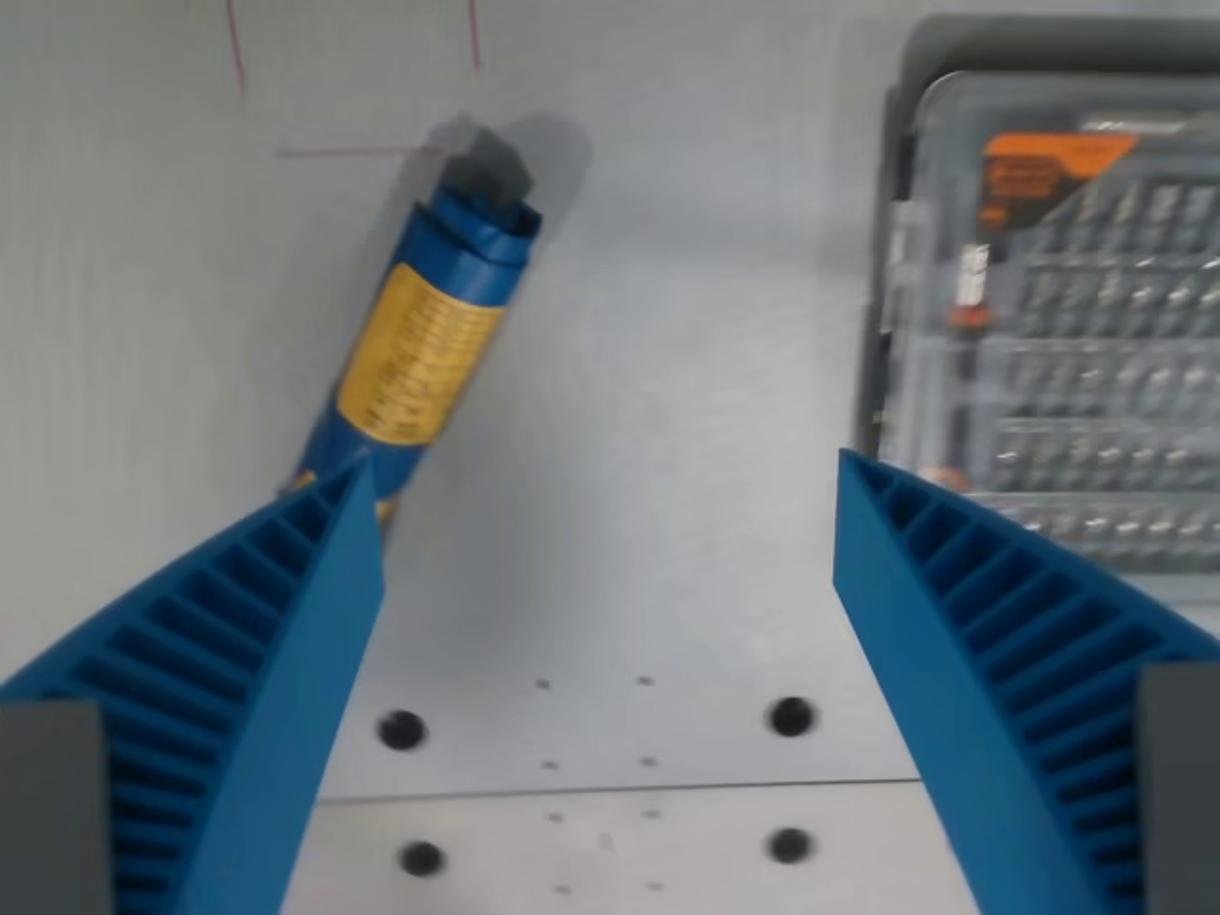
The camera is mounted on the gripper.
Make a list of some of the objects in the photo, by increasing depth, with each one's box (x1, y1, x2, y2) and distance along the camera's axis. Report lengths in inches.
- blue cylindrical tube: [297, 185, 541, 511], 12.0 in
- screwdriver bit set case: [875, 72, 1220, 604], 13.3 in

